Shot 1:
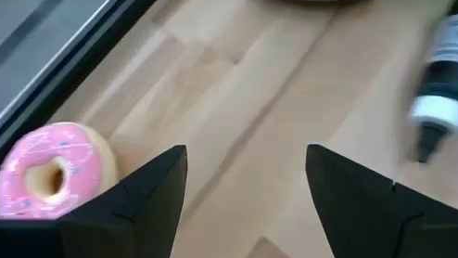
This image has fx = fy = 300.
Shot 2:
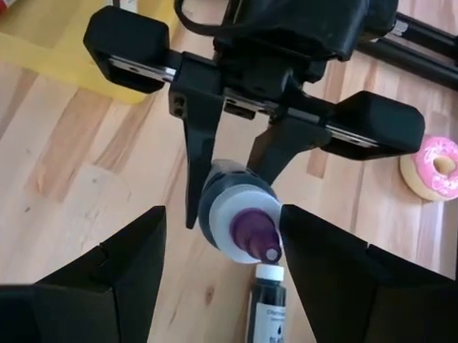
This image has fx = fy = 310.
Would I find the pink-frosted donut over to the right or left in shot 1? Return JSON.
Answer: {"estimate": "left"}
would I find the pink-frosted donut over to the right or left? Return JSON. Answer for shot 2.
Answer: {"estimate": "right"}
